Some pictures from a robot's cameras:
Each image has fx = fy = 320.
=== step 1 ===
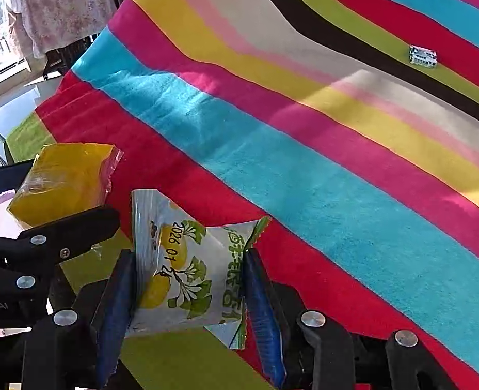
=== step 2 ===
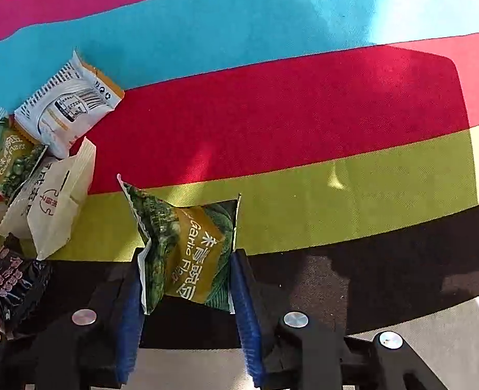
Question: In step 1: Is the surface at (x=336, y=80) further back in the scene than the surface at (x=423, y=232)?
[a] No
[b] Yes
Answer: b

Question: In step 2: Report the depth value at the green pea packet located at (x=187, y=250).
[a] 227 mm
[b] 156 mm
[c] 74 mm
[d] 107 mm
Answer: d

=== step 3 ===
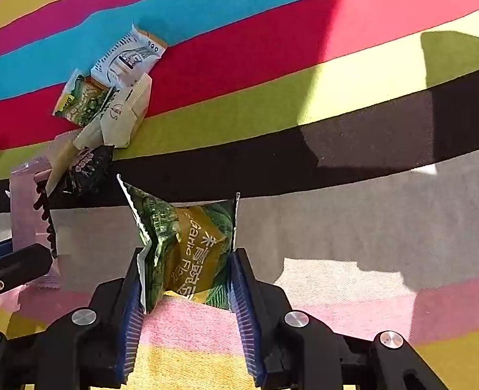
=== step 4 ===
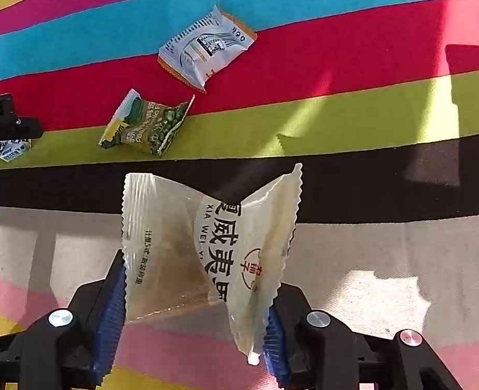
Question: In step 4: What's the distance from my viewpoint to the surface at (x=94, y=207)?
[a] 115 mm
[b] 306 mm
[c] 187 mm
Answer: c

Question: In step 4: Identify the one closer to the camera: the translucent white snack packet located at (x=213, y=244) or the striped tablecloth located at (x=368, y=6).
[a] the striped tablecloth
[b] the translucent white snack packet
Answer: b

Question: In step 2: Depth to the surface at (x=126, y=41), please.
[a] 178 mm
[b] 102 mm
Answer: a

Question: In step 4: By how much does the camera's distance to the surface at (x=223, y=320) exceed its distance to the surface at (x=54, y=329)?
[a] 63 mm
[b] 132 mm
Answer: a

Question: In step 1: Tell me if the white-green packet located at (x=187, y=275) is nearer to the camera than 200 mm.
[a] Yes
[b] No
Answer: a

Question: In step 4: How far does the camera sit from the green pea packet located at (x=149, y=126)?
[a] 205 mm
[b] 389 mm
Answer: a

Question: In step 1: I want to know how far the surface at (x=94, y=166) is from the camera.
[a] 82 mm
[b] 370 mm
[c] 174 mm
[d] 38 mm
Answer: c

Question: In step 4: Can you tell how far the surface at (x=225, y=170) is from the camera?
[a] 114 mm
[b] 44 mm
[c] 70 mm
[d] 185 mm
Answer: d

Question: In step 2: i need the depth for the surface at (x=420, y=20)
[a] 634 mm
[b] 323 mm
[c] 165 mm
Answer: c

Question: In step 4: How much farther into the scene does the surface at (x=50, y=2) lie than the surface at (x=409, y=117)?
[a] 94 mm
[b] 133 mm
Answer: a

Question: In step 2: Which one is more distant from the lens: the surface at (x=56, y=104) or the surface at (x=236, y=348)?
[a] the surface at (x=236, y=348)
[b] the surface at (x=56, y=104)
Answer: b

